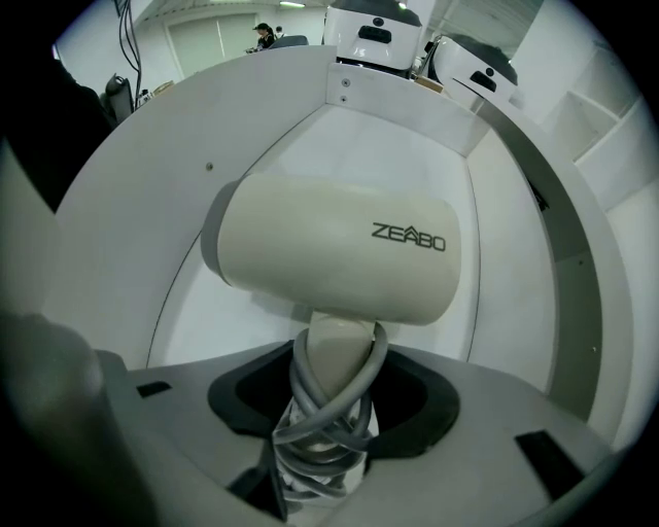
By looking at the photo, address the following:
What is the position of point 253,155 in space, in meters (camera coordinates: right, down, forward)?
(-0.095, -0.132, 0.159)

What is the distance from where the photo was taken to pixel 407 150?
0.604 feet

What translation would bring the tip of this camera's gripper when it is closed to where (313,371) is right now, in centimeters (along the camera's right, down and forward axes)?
(-0.3, 0.9, -2.9)

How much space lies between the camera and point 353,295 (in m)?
0.072

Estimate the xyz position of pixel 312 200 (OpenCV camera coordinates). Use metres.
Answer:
(-0.008, -0.029, 0.069)

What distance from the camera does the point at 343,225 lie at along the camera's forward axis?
0.066 meters

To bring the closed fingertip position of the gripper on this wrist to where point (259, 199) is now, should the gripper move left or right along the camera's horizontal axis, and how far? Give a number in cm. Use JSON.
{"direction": "left", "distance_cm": 2.9}

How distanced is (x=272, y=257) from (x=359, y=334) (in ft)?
0.201

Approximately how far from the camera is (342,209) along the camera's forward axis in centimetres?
6.7

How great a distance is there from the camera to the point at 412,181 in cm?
16.6

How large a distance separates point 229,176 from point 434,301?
212mm

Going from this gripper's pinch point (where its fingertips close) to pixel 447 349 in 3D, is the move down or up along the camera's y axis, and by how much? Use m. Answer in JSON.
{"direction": "down", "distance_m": 0.029}

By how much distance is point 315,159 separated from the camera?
0.171m

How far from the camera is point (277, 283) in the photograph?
0.078m

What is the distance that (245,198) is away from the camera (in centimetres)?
7.2

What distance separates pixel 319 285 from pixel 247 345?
0.092m

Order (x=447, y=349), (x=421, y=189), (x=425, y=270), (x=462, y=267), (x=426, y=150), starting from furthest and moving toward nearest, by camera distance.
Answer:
(x=426, y=150), (x=421, y=189), (x=462, y=267), (x=447, y=349), (x=425, y=270)

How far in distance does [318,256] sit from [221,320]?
0.374 ft

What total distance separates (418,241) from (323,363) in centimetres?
8.0

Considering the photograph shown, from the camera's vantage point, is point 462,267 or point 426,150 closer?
point 462,267

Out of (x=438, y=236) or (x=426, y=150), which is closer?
(x=438, y=236)

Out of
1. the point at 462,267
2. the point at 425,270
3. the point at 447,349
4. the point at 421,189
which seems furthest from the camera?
the point at 421,189

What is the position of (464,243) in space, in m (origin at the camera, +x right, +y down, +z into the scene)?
(0.155, -0.022, 0.146)

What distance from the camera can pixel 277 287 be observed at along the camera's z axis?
0.080m

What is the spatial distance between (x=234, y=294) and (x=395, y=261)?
5.07 inches

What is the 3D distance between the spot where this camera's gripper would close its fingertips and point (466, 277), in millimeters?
160

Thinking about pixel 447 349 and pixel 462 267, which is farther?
pixel 462 267
